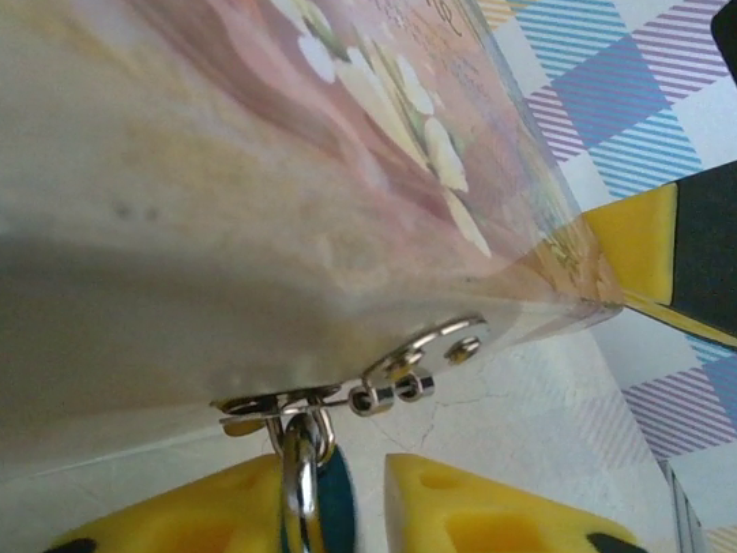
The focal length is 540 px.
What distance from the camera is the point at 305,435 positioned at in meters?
0.08

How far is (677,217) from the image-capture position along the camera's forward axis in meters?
0.15

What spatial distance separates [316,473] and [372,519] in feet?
0.29

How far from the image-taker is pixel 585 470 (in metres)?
0.35

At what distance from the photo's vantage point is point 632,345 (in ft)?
2.05

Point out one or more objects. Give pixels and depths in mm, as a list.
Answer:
- hasp [383, 380]: 74 mm
- tiny teal padlock [333, 529]: 85 mm

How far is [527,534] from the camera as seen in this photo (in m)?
0.07

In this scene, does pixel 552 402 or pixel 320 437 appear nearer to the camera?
pixel 320 437

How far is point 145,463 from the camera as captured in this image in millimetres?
107

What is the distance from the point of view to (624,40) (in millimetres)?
587

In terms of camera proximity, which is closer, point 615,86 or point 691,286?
point 691,286

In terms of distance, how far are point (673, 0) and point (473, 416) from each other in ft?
1.76

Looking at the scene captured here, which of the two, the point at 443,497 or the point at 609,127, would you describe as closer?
the point at 443,497

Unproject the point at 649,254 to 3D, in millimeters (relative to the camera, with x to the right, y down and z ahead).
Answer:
(79, -6, 156)

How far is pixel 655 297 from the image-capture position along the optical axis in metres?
0.15

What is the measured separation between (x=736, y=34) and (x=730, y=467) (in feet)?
1.86

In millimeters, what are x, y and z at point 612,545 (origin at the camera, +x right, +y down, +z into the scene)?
(28, 31, 63)
